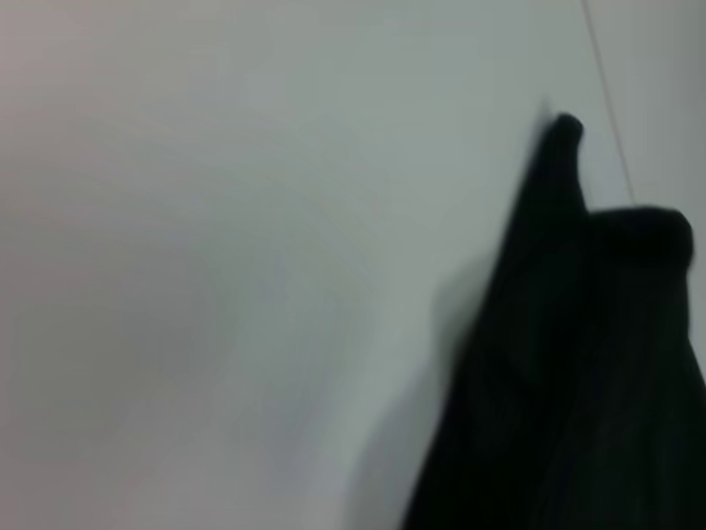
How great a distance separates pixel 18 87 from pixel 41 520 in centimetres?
6.2

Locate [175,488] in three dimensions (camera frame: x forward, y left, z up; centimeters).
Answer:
(15.6, 3.0, -3.8)

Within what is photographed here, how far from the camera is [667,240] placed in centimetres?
33.1

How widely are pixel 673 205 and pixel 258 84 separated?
0.384 metres

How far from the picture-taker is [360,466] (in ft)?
0.686

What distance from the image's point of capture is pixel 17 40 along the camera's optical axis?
13.5 cm

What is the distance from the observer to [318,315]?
0.199m

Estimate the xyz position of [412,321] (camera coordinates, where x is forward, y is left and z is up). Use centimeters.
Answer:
(23.8, -1.5, -1.5)

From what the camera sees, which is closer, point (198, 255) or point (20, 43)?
point (20, 43)

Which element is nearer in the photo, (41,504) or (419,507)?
(41,504)

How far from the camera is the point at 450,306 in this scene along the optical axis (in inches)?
10.15

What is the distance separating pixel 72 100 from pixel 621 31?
1.154 feet

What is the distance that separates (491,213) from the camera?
11.41 inches

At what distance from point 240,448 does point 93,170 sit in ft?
0.193

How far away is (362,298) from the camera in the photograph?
0.216 meters

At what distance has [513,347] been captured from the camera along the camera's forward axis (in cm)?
27.5

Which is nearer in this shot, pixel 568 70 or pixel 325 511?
pixel 325 511
